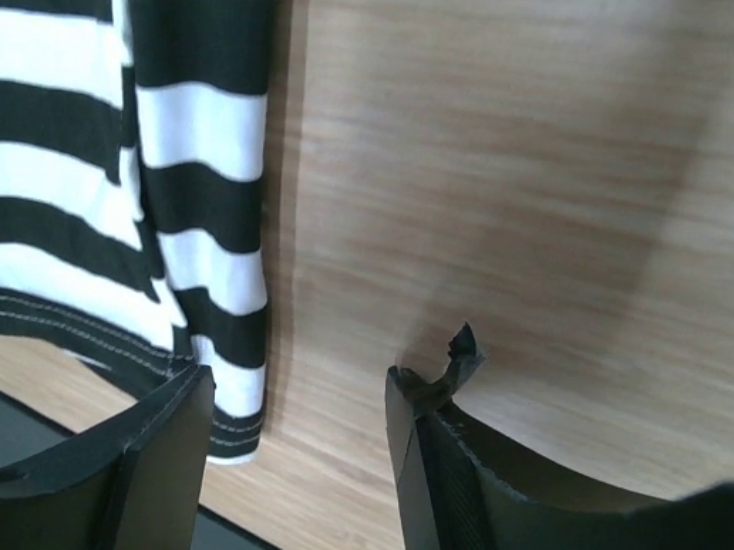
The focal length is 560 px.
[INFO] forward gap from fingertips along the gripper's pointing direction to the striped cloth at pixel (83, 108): 2.3 in
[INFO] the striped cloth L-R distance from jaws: left 2.4 in
